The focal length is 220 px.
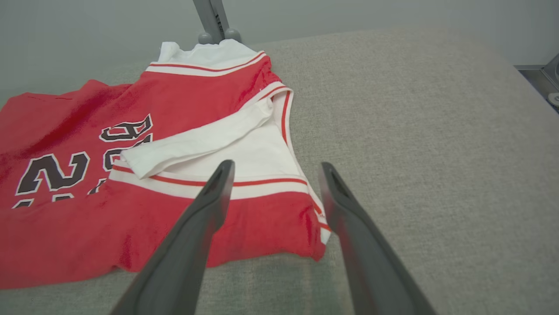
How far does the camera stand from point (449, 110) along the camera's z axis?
20.5cm

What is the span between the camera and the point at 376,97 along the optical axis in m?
0.220

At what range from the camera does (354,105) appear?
21.7cm

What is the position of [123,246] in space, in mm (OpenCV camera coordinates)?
(-108, 64, 144)

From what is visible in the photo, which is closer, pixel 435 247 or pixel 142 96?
pixel 435 247

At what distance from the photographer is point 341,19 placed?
20.73 inches

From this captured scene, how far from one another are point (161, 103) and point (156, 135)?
44 millimetres

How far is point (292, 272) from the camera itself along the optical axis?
0.146 metres

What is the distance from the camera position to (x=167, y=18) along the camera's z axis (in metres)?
0.505

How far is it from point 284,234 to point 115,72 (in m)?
0.349

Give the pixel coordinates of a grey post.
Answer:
(212, 19)

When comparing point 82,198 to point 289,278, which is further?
point 82,198

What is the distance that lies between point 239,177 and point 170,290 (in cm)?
11.9

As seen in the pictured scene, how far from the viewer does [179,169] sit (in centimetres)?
17.3

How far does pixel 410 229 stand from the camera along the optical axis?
0.154 metres

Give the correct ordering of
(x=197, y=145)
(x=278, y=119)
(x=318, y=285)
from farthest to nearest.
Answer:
(x=278, y=119), (x=197, y=145), (x=318, y=285)

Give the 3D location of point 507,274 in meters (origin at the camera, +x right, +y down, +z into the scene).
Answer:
(0.156, 0.081, 0.134)

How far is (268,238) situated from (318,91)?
16.0cm
